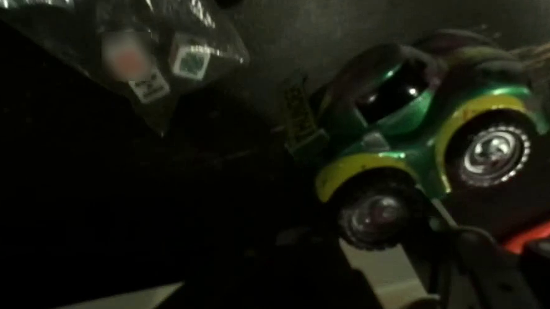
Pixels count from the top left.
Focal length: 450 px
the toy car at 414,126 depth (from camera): 14 cm
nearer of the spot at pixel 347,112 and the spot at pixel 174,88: The spot at pixel 347,112
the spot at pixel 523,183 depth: 43 cm
